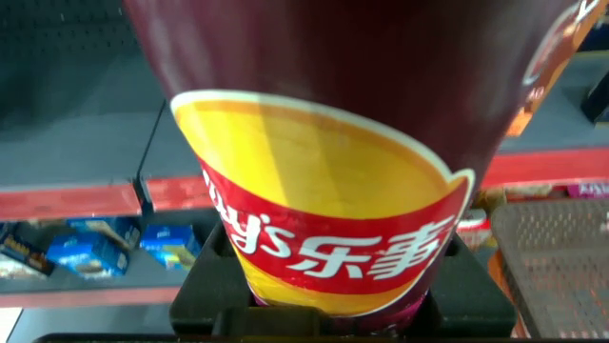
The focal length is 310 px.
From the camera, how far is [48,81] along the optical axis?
1.734 ft

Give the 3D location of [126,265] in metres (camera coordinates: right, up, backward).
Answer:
(-0.424, -0.228, -0.748)

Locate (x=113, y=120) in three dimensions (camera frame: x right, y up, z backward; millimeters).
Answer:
(-275, 72, -453)

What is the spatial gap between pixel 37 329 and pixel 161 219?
769 mm

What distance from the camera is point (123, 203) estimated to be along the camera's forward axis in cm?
40.4

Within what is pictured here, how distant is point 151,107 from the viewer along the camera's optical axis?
0.462 meters

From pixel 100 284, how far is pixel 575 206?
0.909 meters

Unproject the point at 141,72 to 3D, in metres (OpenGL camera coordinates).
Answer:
(-0.267, 0.160, -0.516)

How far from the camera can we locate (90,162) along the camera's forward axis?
0.408 metres

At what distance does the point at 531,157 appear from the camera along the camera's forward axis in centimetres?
35.9

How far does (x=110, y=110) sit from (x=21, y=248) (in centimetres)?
47.9

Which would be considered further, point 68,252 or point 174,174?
point 68,252

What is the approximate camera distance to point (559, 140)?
0.358 m

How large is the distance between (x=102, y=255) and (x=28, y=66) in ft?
1.284

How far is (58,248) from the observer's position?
0.655m

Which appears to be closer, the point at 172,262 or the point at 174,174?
the point at 174,174

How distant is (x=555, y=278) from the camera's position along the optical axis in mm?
390

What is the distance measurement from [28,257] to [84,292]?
0.141m

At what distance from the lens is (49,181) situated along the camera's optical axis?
39.8 centimetres

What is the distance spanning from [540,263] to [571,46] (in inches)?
10.80

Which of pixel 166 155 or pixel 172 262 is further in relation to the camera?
pixel 172 262
